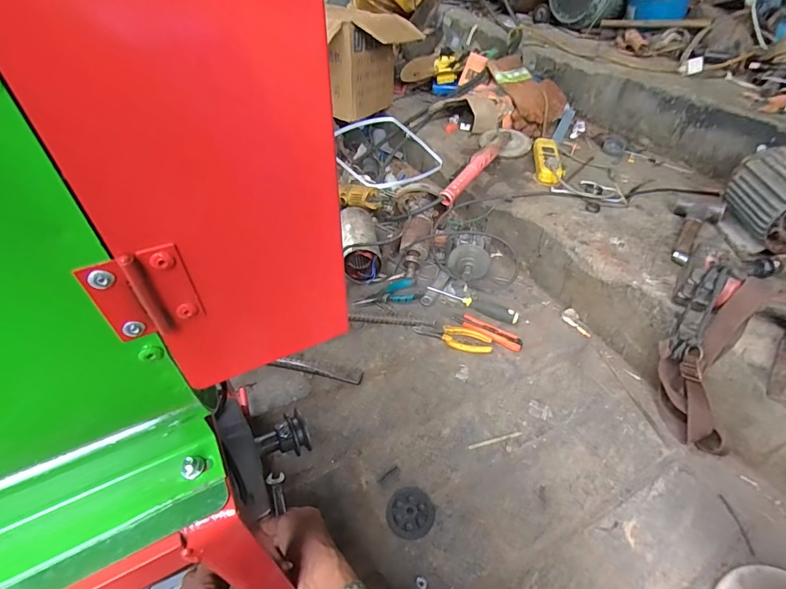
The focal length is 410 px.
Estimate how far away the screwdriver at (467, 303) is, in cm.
92.5
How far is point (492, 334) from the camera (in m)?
0.86
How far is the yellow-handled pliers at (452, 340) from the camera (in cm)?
85.7
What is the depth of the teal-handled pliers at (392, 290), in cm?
92.9
